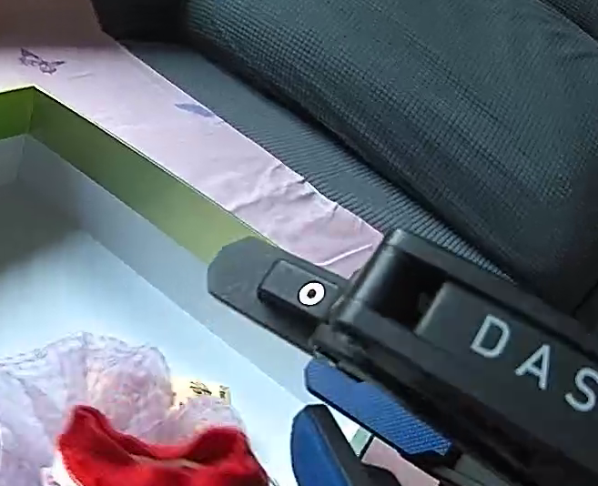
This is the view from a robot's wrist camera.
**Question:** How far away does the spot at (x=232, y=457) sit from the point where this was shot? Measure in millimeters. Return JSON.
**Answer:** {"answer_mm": 150}

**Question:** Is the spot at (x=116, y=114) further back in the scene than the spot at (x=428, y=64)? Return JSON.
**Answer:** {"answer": false}

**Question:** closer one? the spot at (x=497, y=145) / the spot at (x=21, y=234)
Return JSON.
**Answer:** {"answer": "spot at (x=21, y=234)"}

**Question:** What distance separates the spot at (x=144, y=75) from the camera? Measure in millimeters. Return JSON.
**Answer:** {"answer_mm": 590}

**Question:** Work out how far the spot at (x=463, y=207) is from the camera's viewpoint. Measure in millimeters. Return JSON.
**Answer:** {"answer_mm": 642}

